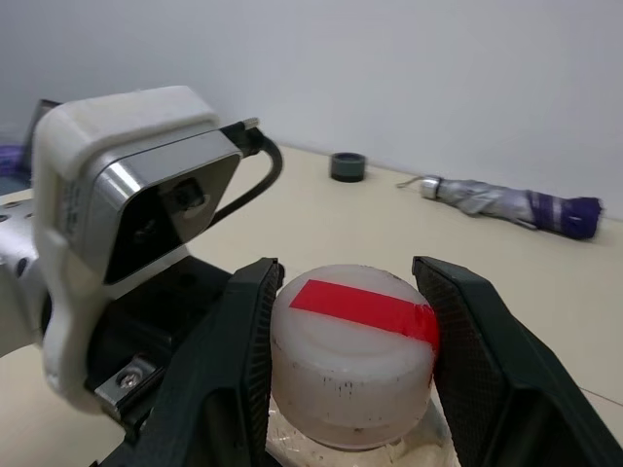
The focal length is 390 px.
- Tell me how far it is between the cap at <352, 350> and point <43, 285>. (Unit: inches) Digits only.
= 4.8
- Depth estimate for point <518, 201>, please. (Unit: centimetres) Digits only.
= 52.7
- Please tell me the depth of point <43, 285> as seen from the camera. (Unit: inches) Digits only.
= 5.4
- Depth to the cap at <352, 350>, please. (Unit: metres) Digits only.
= 0.076
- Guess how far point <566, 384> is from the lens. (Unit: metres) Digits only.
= 0.061
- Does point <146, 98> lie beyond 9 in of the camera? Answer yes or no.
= no
